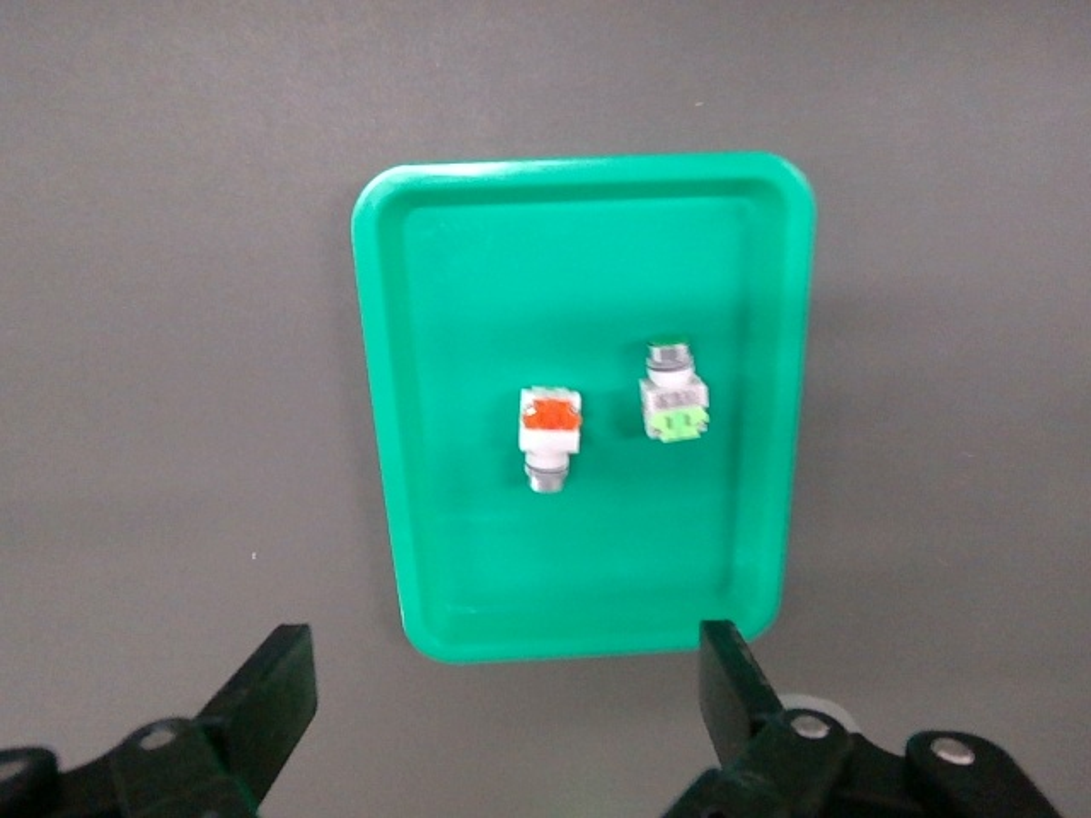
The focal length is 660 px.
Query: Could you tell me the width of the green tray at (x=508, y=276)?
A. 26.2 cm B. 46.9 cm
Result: A
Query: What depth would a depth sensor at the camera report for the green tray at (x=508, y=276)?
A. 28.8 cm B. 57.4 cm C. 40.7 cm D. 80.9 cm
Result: C
